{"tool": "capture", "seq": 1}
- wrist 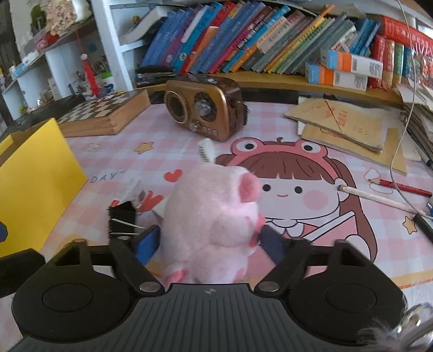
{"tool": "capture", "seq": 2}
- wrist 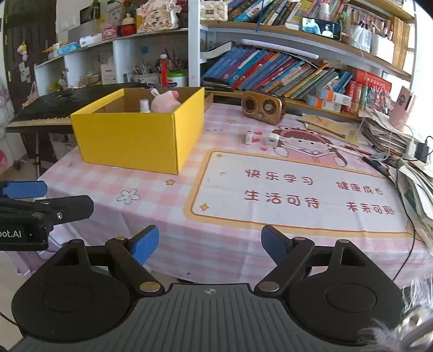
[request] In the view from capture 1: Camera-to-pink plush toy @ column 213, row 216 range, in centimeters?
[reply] 11.6 centimeters
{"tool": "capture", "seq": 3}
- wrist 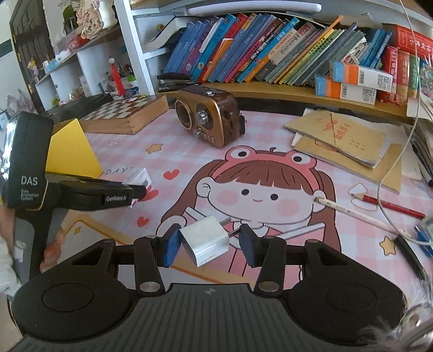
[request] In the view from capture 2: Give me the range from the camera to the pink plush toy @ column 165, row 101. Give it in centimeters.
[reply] 41.1 centimeters
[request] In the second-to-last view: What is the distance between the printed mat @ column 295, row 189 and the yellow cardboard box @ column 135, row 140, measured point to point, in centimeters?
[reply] 30.5 centimeters
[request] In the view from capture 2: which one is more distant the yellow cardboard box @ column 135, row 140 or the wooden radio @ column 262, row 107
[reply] The wooden radio
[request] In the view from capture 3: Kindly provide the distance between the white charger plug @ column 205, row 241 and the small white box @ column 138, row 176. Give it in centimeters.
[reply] 18.5 centimeters
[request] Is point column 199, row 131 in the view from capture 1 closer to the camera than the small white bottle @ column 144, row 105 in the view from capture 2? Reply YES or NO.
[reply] YES
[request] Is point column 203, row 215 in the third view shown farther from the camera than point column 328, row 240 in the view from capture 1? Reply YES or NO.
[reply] YES
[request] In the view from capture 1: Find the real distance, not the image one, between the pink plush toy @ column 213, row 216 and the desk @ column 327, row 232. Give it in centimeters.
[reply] 13.0 centimeters
